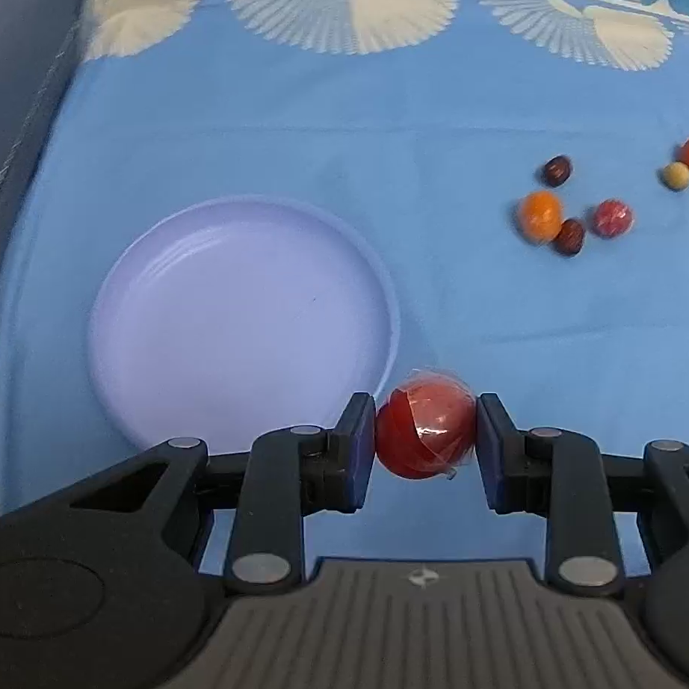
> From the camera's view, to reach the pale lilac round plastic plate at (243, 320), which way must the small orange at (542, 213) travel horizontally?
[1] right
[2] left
[2]
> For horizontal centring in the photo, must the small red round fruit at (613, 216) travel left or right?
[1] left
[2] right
[1]
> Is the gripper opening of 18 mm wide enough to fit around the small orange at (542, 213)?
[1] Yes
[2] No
[2]
